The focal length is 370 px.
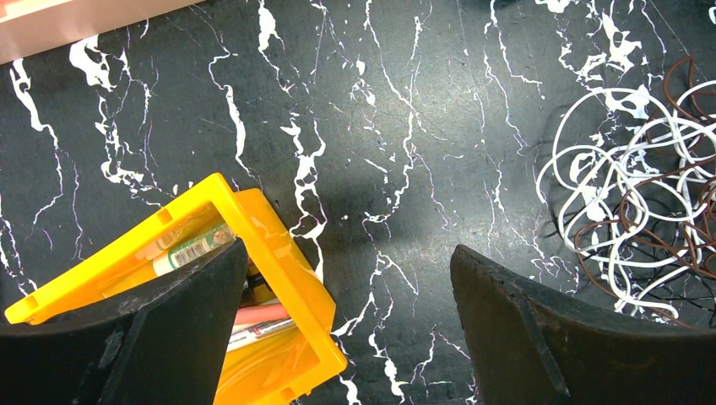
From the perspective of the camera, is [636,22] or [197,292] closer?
[197,292]

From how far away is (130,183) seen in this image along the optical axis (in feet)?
0.849

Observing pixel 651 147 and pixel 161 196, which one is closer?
pixel 651 147

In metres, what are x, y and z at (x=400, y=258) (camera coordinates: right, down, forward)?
(0.034, 0.037, 0.256)

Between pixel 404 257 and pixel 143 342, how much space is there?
0.197m

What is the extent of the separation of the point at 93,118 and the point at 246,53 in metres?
0.119

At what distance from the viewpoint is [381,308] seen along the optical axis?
10.29 inches

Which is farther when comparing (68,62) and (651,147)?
(68,62)

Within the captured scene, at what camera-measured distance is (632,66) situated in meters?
0.234

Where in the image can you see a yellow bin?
(253,278)

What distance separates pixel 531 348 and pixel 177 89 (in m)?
0.258

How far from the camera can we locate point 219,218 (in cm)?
23.8

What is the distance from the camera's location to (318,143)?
0.819 ft

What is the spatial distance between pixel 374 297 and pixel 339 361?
3.19 inches

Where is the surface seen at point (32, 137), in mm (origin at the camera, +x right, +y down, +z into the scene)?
(-228, -49, 258)

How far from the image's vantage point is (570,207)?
0.246 m

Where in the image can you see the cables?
[642,202]

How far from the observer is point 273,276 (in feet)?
0.594

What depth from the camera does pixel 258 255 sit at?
0.588 ft
